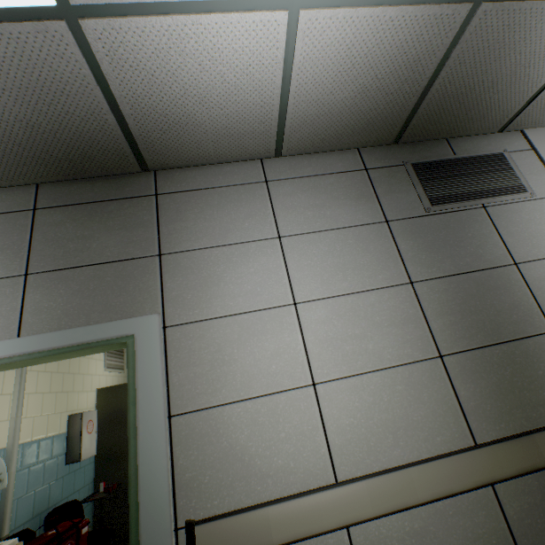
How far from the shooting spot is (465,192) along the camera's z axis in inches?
88.1

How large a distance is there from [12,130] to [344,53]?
6.38ft

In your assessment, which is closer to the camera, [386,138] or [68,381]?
[386,138]

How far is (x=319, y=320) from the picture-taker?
1792 millimetres

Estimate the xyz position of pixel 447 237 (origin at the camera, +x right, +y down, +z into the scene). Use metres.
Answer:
(1.28, -0.25, 2.08)

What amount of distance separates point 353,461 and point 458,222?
1.79 metres

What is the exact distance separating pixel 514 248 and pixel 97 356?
5766 mm

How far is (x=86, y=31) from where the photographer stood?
126cm

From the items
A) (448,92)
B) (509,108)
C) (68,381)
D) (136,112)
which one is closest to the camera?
(136,112)

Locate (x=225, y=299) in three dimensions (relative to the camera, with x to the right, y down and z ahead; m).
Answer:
(-0.30, 0.17, 1.80)

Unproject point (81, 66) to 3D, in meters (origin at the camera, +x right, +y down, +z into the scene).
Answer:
(-0.95, -1.02, 1.38)

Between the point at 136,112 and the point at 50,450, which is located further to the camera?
the point at 50,450

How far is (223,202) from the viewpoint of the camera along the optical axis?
6.77 feet

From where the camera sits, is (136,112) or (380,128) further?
(380,128)

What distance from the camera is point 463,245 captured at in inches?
81.3

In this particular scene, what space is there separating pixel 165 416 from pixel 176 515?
447 millimetres

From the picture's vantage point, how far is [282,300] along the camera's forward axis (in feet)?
5.98

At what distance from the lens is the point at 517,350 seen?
181cm

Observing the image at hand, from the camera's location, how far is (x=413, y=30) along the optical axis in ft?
5.06

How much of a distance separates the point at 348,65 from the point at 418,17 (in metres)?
0.39

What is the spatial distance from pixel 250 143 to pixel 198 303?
120cm

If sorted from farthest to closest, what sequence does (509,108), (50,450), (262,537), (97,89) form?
(50,450) → (509,108) → (97,89) → (262,537)

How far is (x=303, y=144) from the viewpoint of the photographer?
7.10ft
